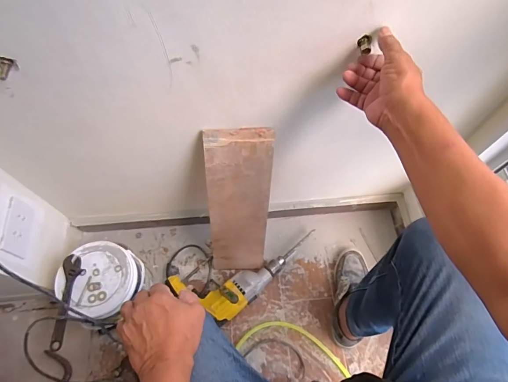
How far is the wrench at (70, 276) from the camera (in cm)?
73.3
